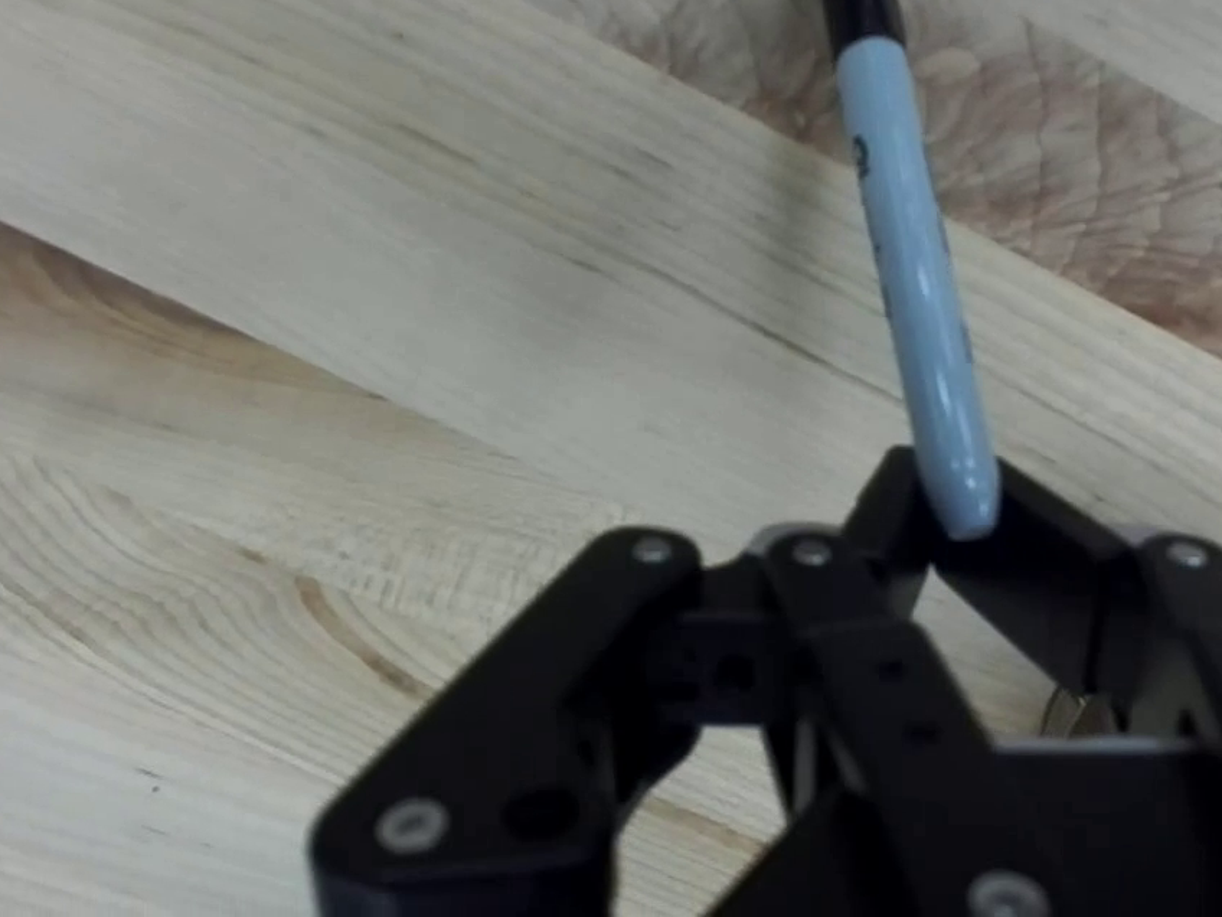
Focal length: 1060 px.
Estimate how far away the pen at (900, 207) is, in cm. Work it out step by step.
Actual size ≈ 1.1 cm
Endpoints: (865, 215), (935, 200)
Size in the image = √((935 − 865)² + (215 − 200)²) = 72 px
Depth = focal length × actual size ÷ size in the image = 1060 × 1.1 ÷ 72 = 16.2 cm
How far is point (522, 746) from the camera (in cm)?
9.3
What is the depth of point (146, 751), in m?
0.229
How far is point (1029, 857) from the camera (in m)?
0.073
